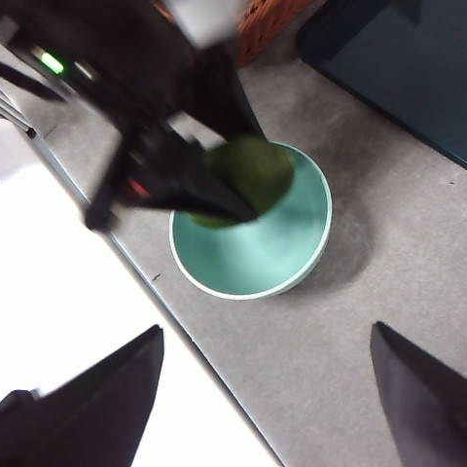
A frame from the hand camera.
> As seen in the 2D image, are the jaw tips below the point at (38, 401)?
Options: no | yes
no
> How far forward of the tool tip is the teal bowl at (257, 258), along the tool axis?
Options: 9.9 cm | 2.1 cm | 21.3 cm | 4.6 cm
21.3 cm
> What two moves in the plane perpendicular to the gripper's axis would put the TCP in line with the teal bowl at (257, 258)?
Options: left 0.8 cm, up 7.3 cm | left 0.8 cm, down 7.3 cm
left 0.8 cm, down 7.3 cm
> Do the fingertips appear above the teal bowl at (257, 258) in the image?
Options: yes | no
no
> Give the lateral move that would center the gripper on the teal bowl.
left 0.8 cm
